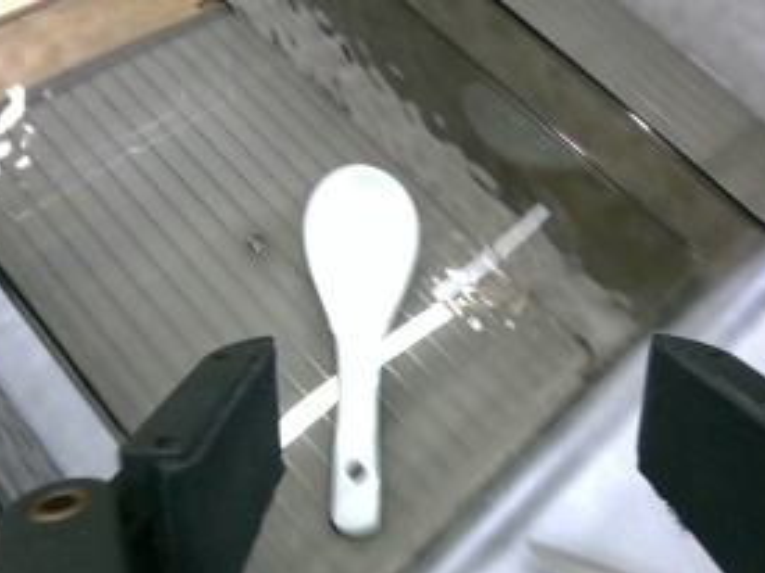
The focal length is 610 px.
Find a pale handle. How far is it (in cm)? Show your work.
Location: (354, 513)
Opposite edges: (356, 340), (356, 535)
Size in the image = 535 - 340 = 195 px
Actual size ~ 6.7 cm
Distance = focal length * actual size / size in the image = 610 * 6.7 / 195 = 21.0 cm
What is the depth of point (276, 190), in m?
0.26
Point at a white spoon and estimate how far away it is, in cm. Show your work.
Location: (360, 215)
Opposite edges: (361, 165), (361, 535)
Size in the image = 535 - 165 = 370 px
Actual size ~ 13.6 cm
Distance = focal length * actual size / size in the image = 610 * 13.6 / 370 = 22.4 cm
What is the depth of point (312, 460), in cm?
21.4
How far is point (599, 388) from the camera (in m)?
0.24
